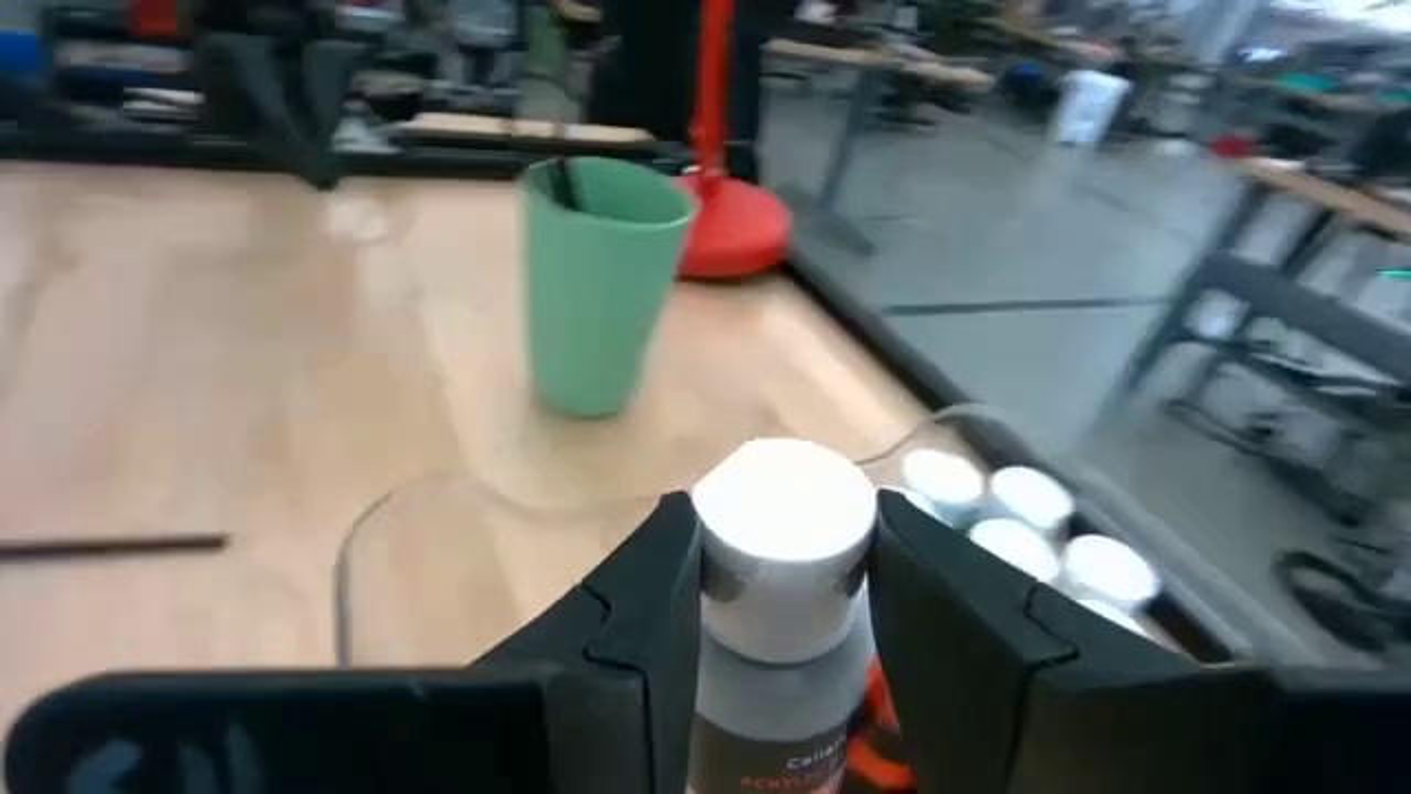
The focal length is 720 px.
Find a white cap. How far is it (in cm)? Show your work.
Pixel: (785, 497)
Edge pixels: (783, 440), (783, 662)
Size in the image = 662 - 440 = 222 px
True size ≈ 3.2 cm
Distance from the camera = focal length * true size / size in the image = 720 * 3.2 / 222 = 10.4 cm
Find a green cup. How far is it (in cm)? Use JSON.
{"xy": [605, 250], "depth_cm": 33.7}
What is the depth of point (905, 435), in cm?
48.0
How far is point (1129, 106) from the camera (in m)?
4.48
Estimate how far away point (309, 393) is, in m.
0.40
